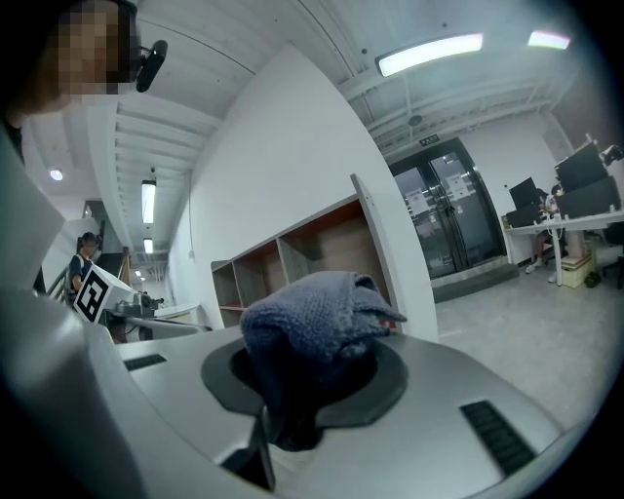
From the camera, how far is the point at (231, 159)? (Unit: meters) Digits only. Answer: 0.895
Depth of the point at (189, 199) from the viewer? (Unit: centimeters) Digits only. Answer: 162.5
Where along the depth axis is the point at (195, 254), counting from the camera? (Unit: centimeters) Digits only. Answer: 141.0
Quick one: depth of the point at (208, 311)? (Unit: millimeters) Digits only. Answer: 1252
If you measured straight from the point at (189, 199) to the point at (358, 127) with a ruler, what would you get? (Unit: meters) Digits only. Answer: 2.185
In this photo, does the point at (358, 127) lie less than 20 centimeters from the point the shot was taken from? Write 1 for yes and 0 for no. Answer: 0
